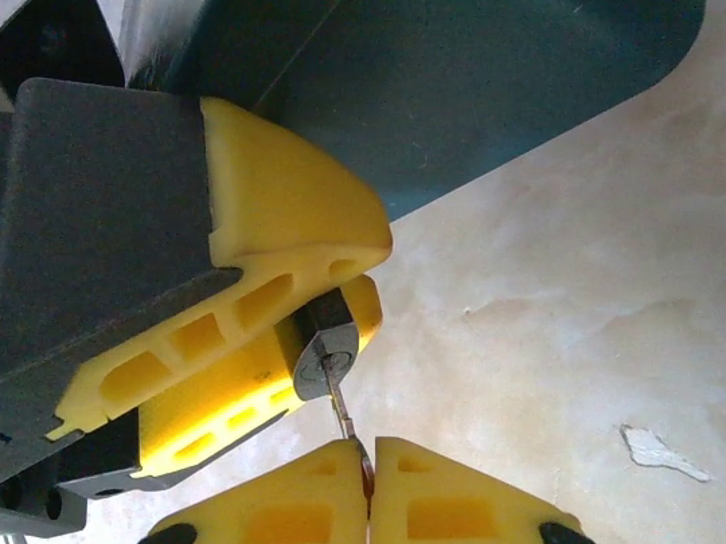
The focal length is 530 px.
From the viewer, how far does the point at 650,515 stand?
0.340 feet

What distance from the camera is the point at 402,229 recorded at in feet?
0.566

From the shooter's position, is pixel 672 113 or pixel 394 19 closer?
pixel 394 19

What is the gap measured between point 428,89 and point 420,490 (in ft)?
0.242

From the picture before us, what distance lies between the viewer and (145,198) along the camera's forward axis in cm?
7.9

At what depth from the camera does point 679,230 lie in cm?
10.8

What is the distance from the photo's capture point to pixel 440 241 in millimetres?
159

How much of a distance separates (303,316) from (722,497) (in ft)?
0.273

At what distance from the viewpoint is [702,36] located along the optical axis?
11.1 cm

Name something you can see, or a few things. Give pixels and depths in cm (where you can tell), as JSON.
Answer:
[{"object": "padlock", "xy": [323, 343], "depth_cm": 10.5}, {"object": "key", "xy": [340, 403]}]

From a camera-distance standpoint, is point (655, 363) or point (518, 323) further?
point (518, 323)

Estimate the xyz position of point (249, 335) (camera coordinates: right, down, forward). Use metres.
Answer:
(-0.019, 0.011, 0.089)

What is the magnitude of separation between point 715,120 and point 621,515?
0.082 metres

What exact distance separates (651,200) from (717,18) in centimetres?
3.9

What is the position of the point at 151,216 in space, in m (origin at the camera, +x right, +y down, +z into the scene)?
(-0.031, -0.008, 0.078)

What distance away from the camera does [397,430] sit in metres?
0.159

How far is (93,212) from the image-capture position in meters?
0.077

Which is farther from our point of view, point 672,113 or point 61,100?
point 672,113
